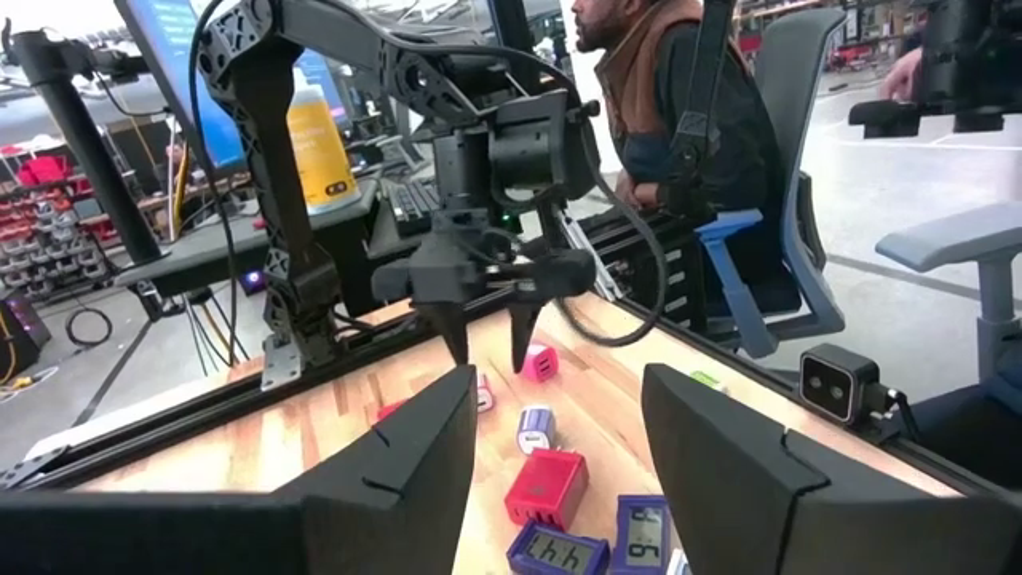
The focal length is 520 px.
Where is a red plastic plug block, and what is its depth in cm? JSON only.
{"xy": [551, 481], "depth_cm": 38.5}
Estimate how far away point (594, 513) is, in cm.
38.1
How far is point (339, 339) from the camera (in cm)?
70.2
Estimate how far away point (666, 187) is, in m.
0.840
